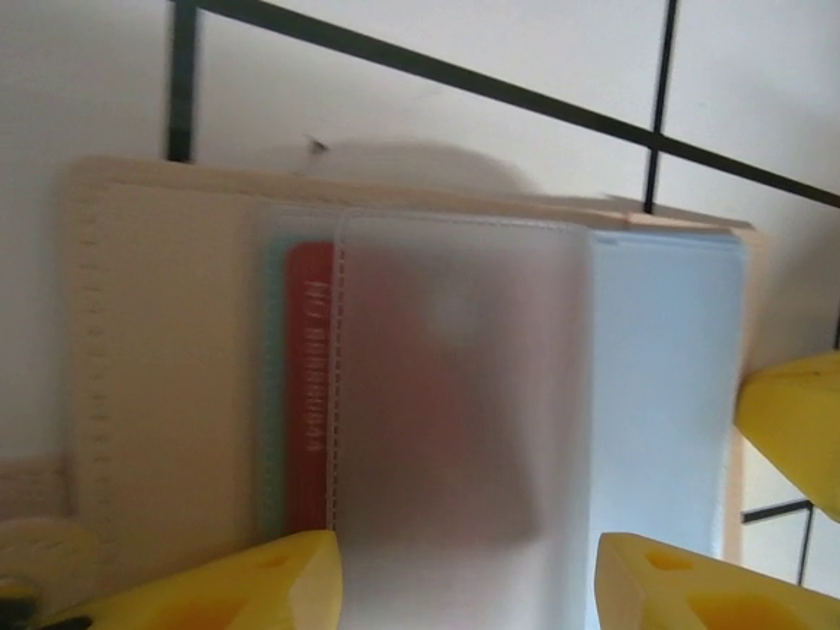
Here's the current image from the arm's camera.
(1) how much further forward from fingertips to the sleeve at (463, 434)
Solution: 0.013 metres
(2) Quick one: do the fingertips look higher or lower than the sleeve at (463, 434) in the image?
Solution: lower
